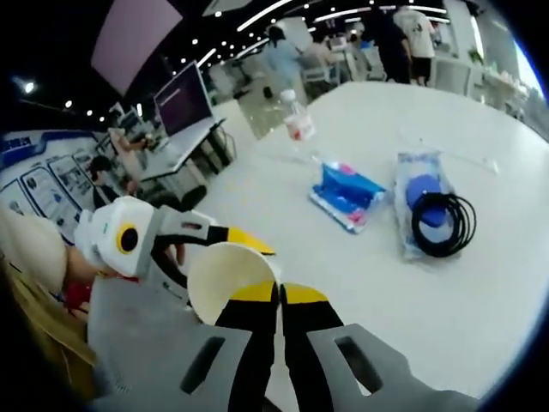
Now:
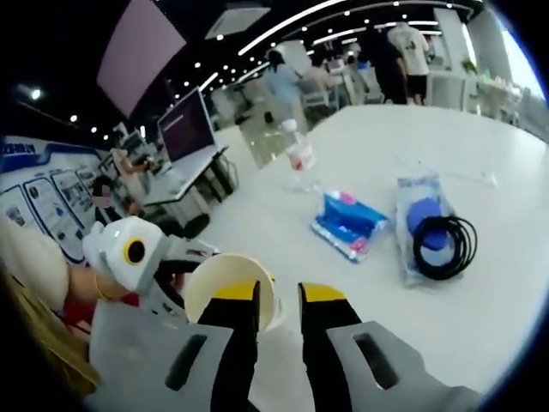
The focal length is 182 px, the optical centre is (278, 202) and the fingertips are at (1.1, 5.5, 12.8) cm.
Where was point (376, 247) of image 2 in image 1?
[374, 219]
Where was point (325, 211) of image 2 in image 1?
[323, 181]
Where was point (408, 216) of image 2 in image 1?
[407, 190]
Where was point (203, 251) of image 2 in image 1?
[199, 224]
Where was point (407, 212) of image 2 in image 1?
[406, 186]
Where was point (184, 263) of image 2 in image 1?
[182, 236]
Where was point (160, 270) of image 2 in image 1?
[156, 247]
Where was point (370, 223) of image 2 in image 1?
[368, 194]
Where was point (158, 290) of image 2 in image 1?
[156, 269]
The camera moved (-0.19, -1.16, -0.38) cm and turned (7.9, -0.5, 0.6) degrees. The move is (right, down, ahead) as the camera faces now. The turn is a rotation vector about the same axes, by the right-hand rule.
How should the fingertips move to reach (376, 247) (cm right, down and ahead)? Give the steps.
In image 1: (374, 219)
Lens distortion: too large to triangulate
Depth by eye: about 25.8 cm
Right of the camera: about 15.9 cm
Down from the camera: about 7.3 cm
Offset = (right, down, depth) - fingertips = (15.9, 7.3, 25.8) - (1.1, 5.5, 12.8) = (14.8, 1.8, 13.0) cm
Between the fingers? no
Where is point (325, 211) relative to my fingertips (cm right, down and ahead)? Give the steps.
In image 1: (323, 181)
Lens distortion: small
Corrected for the turn = (323, 181) rotated by (-7.9, 0.5, -0.6) degrees = (324, 206)
Disparity in y = 206 - 211 = -5 px, too small to triangulate
Depth by eye: about 34.1 cm
Right of the camera: about 9.1 cm
Down from the camera: about 1.8 cm
Offset = (right, down, depth) - fingertips = (9.1, 1.8, 34.1) - (1.1, 5.5, 12.8) = (8.0, -3.7, 21.3) cm
Between the fingers? no
